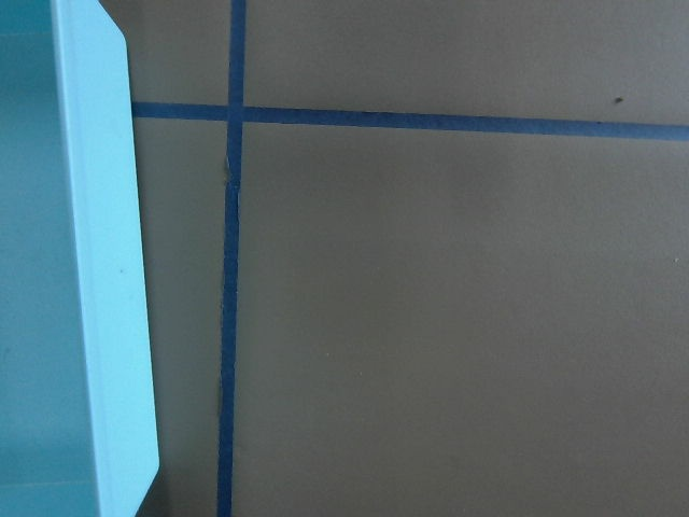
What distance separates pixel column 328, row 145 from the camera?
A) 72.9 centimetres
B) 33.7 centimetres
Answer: B) 33.7 centimetres
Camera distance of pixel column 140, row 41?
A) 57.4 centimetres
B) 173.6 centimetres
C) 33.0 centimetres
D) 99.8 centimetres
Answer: C) 33.0 centimetres
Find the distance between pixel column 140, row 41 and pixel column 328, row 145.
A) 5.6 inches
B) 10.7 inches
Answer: A) 5.6 inches
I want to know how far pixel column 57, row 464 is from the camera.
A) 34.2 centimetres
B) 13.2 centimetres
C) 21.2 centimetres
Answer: A) 34.2 centimetres
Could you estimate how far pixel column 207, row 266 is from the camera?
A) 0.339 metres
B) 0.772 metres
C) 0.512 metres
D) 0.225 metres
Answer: A) 0.339 metres
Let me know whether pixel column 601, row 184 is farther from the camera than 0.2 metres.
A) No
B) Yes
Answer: B) Yes
